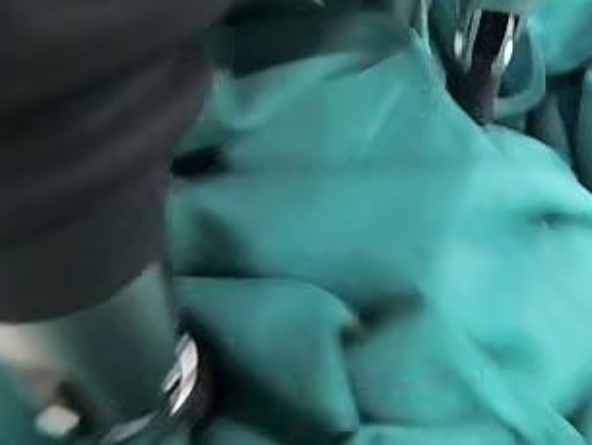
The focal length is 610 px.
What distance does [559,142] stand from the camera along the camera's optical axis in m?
0.156

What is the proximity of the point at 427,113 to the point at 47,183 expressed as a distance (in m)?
0.067

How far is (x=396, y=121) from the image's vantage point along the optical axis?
0.103 meters

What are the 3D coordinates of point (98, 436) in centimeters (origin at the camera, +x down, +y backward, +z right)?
(3.2, -9.3, -3.0)

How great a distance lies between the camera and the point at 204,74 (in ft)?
0.227

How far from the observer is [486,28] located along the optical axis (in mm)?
114

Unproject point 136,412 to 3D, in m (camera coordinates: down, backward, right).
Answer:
(0.027, -0.089, -0.023)

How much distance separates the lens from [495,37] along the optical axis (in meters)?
0.118

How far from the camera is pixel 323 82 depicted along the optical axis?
10.5 cm

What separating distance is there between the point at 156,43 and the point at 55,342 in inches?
1.57

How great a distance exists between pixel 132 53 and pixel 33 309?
0.109 feet

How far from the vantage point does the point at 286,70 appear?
0.346ft

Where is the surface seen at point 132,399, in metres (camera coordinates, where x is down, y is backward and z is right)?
(0.025, -0.086, -0.023)

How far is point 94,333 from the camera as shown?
7.7 cm

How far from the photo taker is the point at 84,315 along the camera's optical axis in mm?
75

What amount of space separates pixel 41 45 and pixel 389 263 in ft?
0.188
